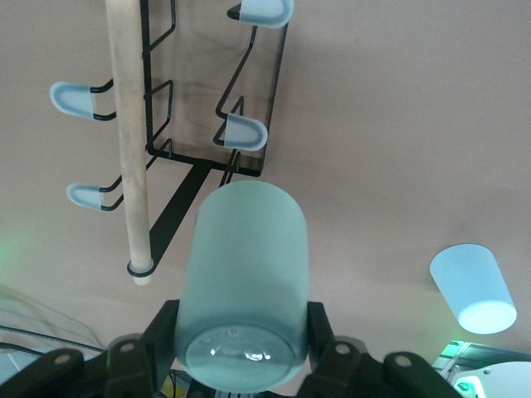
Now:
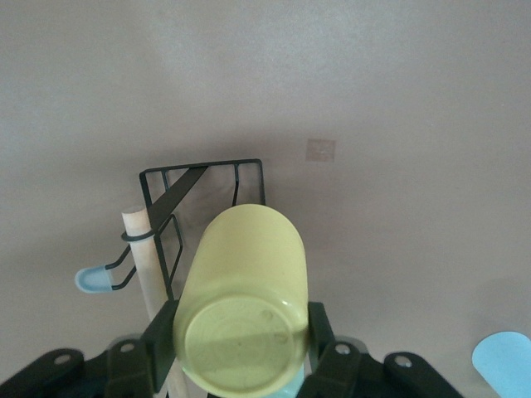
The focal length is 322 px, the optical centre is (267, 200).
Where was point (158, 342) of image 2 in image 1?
on the gripper
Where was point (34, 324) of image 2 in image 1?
out of view
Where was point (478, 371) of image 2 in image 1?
[430, 275]
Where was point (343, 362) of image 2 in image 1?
on the gripper
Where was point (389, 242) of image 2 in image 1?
[409, 106]
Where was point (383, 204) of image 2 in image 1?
[425, 53]
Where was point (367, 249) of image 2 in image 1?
[382, 108]
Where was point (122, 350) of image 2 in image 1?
on the gripper
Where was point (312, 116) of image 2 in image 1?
out of view
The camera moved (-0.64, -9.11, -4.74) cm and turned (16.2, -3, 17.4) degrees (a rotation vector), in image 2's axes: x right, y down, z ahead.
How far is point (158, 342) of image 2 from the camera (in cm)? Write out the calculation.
Match in image 1: it moves with the camera, so can't triangulate
Depth by eye ≈ 12.3 cm
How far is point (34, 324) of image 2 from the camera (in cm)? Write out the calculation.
Match in image 1: out of view, so can't triangulate
Depth by eye ≈ 42.2 cm
